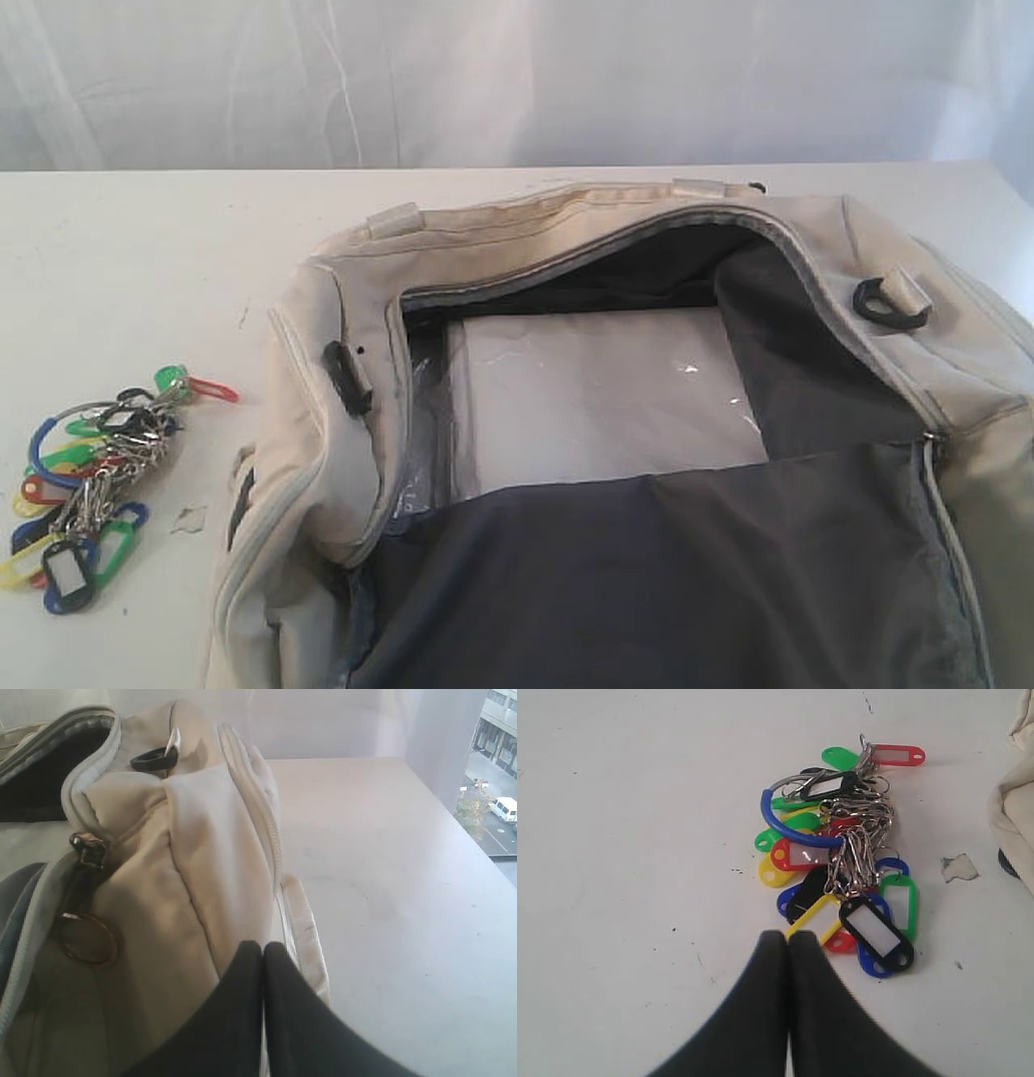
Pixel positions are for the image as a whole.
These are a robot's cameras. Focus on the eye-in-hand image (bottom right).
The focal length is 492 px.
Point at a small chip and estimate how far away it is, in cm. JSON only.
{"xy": [958, 866], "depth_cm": 30.9}
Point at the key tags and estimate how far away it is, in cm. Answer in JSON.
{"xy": [848, 863], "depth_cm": 30.0}
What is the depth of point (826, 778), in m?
0.363
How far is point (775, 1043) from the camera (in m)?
0.074
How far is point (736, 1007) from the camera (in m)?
0.083
